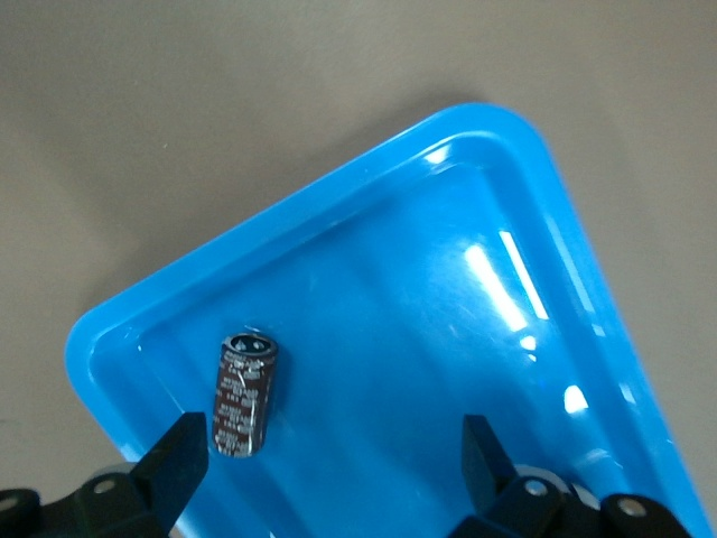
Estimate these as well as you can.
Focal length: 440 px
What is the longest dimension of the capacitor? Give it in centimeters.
6.8cm
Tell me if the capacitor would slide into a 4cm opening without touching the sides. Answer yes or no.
Yes
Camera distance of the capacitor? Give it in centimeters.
22.4cm
